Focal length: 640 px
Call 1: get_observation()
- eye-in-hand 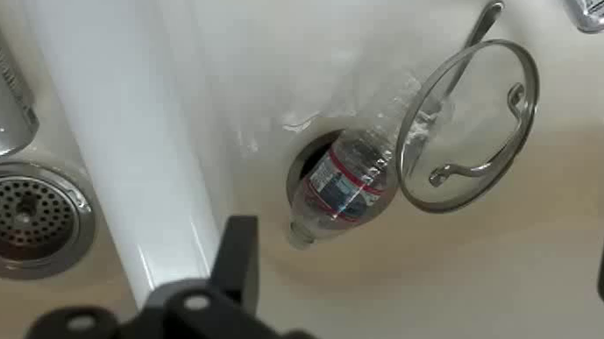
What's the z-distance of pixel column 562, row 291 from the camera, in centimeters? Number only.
50.4

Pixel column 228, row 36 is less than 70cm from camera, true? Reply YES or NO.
YES.

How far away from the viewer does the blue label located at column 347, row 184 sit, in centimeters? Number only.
49.9

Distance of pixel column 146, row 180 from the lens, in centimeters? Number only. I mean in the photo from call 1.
30.9

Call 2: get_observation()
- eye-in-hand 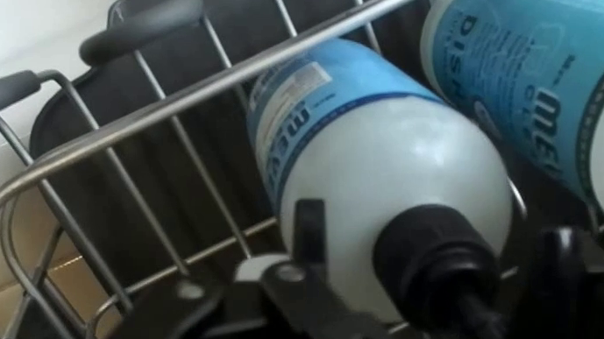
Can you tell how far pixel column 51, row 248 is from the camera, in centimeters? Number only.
29.5

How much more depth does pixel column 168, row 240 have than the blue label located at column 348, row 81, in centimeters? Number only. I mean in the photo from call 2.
10.0

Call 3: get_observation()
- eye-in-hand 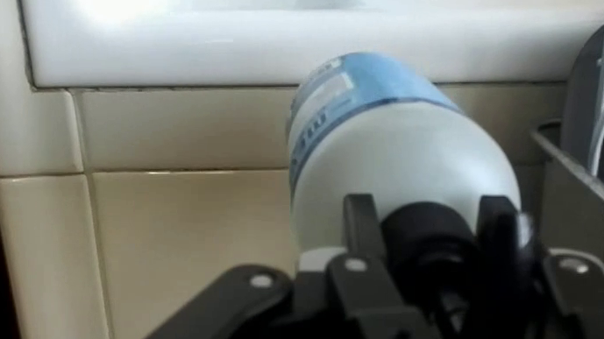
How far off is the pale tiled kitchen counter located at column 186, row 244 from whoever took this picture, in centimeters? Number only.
35.8

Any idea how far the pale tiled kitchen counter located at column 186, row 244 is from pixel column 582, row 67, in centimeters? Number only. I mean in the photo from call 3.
22.1

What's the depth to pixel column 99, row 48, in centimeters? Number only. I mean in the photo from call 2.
18.3

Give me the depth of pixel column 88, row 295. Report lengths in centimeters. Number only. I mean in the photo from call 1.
57.5

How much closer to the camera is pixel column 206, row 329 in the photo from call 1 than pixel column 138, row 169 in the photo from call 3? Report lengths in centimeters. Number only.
23.6

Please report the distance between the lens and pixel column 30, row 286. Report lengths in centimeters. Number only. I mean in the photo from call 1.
56.4

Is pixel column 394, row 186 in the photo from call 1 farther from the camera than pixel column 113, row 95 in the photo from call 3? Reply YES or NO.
YES.

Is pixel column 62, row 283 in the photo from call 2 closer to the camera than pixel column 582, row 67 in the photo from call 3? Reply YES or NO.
NO.

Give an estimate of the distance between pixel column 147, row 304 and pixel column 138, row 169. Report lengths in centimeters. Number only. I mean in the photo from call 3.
8.2

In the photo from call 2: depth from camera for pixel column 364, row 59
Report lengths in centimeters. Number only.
21.8

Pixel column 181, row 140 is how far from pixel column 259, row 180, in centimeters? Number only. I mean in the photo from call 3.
4.6

